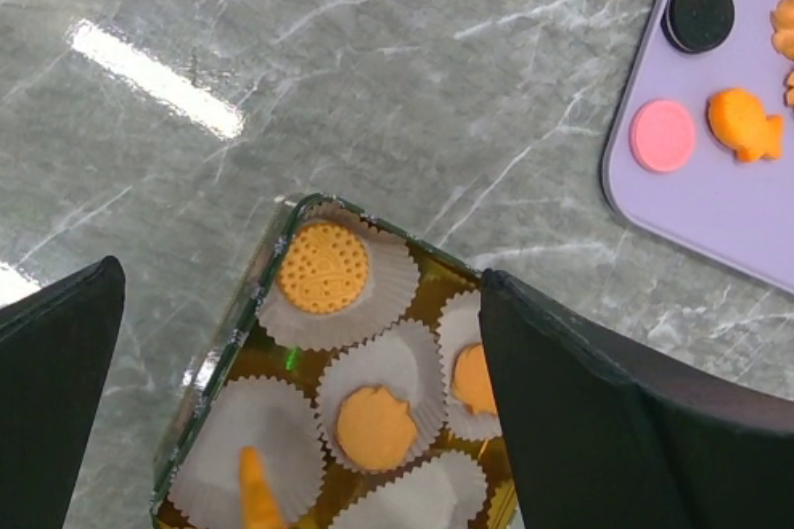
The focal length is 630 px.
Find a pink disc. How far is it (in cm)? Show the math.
Position in the image: (664, 135)
Endpoints: (663, 100), (663, 172)
Size in the image = 172 - 100 = 72 px
Actual size ≈ 4.4 cm
Distance = focal length × actual size / size in the image = 630 × 4.4 / 72 = 38.5 cm
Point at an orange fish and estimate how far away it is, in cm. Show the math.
Position in the image: (738, 121)
Endpoints: (745, 90), (745, 161)
Size in the image = 161 - 90 = 71 px
Actual size ≈ 4.4 cm
Distance = focal length × actual size / size in the image = 630 × 4.4 / 71 = 39.0 cm
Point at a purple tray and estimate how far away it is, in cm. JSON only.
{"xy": [764, 217], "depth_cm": 41.0}
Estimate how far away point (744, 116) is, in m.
0.38
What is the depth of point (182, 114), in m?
0.32
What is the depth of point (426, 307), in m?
0.33
